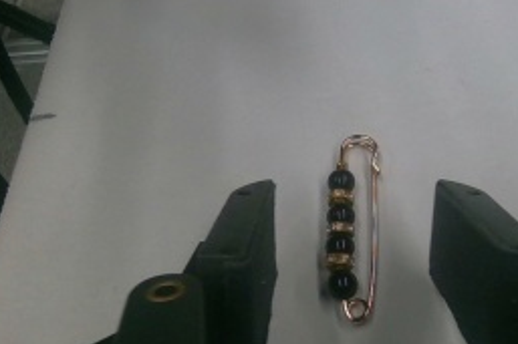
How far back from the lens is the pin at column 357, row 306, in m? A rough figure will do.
0.11

